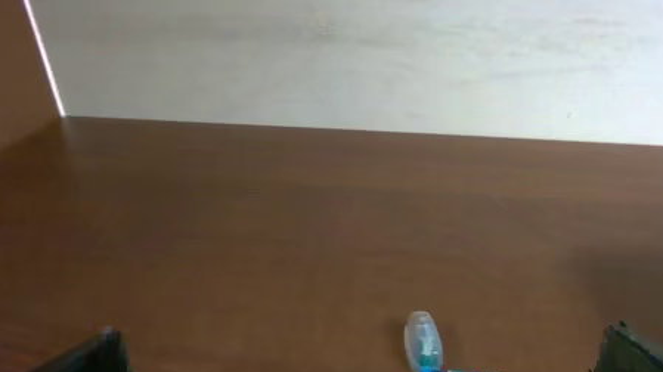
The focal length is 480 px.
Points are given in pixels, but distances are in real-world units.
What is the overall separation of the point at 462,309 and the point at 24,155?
562 mm

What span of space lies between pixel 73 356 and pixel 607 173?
21.56 inches

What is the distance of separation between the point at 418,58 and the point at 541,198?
8.95 inches

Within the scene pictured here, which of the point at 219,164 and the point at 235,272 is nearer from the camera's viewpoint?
the point at 235,272

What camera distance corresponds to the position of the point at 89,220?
473 millimetres

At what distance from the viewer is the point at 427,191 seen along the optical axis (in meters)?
0.492

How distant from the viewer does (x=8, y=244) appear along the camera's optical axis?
1.459 feet

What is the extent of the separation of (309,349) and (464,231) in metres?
0.186

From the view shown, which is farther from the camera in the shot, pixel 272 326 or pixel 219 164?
pixel 219 164

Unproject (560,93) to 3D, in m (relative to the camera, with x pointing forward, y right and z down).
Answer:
(0.558, 0.277, -0.112)

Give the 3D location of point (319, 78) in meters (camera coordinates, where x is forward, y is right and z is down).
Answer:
(0.621, -0.014, -0.138)

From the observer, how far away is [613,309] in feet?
1.083

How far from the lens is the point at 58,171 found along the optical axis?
1.872ft

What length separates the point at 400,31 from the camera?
1.860 feet

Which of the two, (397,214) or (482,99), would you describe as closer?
(397,214)

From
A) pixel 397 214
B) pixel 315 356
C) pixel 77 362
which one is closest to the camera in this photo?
pixel 77 362

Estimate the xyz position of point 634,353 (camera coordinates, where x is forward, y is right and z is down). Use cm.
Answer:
(7.9, 5.2, 2.9)

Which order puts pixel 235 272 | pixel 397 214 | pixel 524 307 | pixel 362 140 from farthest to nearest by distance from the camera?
pixel 362 140 > pixel 397 214 > pixel 235 272 > pixel 524 307

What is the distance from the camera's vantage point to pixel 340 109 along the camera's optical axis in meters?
0.635

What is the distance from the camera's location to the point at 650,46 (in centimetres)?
50.9

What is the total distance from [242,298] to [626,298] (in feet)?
0.938

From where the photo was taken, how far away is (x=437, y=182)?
0.507m

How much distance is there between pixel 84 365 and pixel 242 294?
291 millimetres
